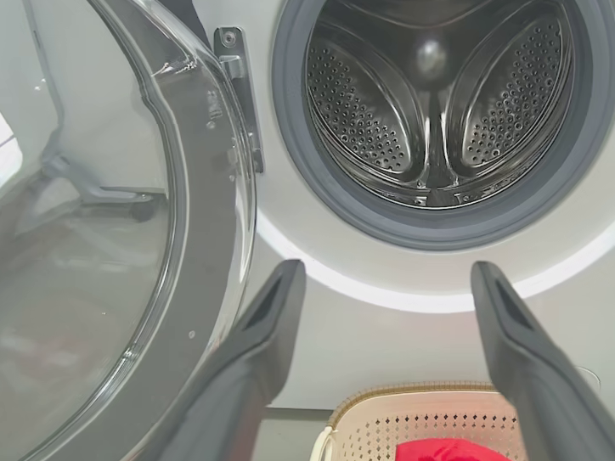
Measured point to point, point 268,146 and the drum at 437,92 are 181 mm apart.
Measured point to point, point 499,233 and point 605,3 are 235 mm apart.
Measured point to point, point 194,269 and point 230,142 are 106 mm apart.
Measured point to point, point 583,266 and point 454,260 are 138 mm apart.
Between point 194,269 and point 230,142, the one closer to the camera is point 230,142.
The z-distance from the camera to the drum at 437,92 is 404 mm.
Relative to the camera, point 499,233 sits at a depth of 418 mm.
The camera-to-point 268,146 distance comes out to 432 mm.
